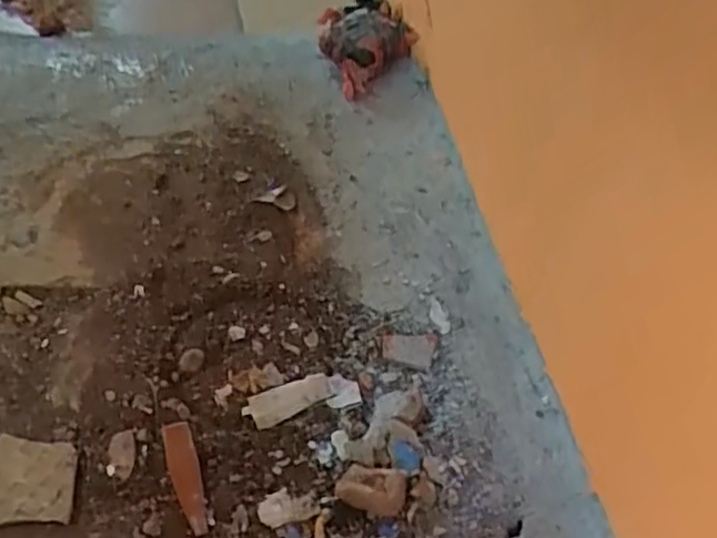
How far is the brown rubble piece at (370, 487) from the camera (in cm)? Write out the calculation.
Endpoints: (334, 491), (406, 491)
Real size ≈ 6.0 cm
Size in the image = 406 - 334 = 72 px
Focal length ≈ 730 px
Distance from the camera = focal length · real size / size in the image = 730 · 6.0 / 72 = 60.8 cm
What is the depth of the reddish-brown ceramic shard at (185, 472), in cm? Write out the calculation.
Endpoints: (173, 423), (199, 536)
Real size ≈ 9.7 cm
Size in the image = √((199 - 173)² + (536 - 423)²) = 116 px
Distance from the camera = focal length · real size / size in the image = 730 · 9.7 / 116 = 61.0 cm
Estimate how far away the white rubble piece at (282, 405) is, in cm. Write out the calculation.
Endpoints: (243, 414), (329, 381)
Real size ≈ 8.4 cm
Size in the image = √((329 - 243)² + (414 - 381)²) = 92 px
Distance from the camera = focal length · real size / size in the image = 730 · 8.4 / 92 = 66.7 cm
